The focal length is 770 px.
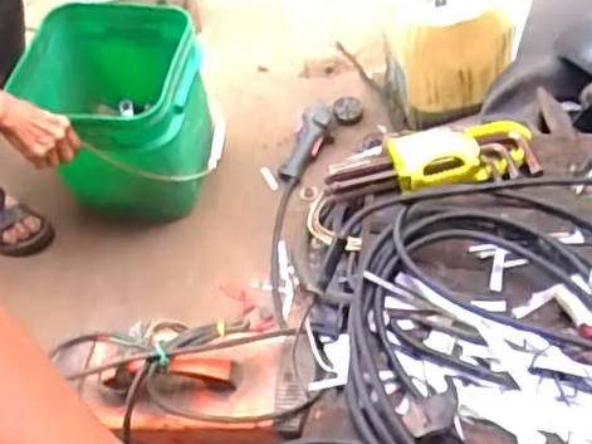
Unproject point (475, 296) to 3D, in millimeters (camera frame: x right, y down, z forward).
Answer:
(134, 55, 562)

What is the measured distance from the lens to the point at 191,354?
1.105m

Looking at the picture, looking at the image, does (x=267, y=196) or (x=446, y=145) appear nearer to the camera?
(x=446, y=145)

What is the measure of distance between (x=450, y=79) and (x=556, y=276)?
0.956 m

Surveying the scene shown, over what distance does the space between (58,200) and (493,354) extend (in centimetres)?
142.2

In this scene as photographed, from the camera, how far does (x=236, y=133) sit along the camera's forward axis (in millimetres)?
1782

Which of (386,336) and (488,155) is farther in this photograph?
(488,155)

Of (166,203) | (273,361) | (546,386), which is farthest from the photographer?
(166,203)

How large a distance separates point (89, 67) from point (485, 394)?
148.9 cm

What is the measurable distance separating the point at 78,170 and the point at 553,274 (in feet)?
3.939

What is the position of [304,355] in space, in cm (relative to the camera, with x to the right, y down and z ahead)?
(1.4, 19.2, 111.8)

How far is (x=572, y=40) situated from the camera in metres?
1.383

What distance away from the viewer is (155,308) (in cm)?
154.4

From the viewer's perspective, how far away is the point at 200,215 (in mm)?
1688

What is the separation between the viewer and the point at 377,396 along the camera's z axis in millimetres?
525

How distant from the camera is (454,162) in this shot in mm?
606

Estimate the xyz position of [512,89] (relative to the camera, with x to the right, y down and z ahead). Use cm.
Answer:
(41.6, -25.4, 143.7)

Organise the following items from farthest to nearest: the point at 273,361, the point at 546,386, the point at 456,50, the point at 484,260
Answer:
the point at 456,50 → the point at 273,361 → the point at 484,260 → the point at 546,386

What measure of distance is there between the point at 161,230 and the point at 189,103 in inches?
12.02

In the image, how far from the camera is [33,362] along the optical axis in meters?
0.359

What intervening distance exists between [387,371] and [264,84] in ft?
4.489

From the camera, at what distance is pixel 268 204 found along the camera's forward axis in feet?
5.364

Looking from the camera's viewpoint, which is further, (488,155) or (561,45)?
(561,45)
